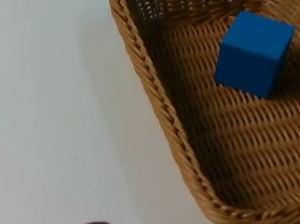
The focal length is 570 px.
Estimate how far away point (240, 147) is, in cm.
49.1
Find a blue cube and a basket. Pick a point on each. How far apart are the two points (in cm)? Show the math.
Blue cube: at (252, 53), depth ≈ 49.5 cm
Basket: at (257, 97), depth ≈ 52.9 cm
Offset in the image plane ≈ 4.1 cm
Depth offset = 52.9 − 49.5 = 3.4 cm
Distance = √(offset in the image plane² + depth offset²) = √(4.1² + 3.4²) = 5.3 cm
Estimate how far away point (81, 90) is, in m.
0.56
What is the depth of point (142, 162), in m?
0.49
